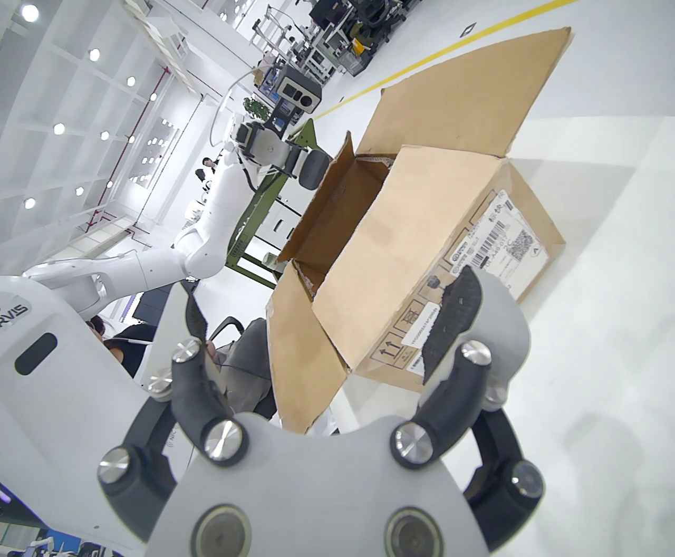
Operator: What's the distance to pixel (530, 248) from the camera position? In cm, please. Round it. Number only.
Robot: 24
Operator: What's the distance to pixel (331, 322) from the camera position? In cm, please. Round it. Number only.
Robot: 30
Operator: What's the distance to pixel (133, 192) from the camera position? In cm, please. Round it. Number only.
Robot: 577
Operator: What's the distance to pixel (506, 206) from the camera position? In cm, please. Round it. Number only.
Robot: 21
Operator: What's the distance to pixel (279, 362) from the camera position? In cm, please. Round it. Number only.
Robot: 37
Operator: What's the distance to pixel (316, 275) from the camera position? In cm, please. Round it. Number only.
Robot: 48
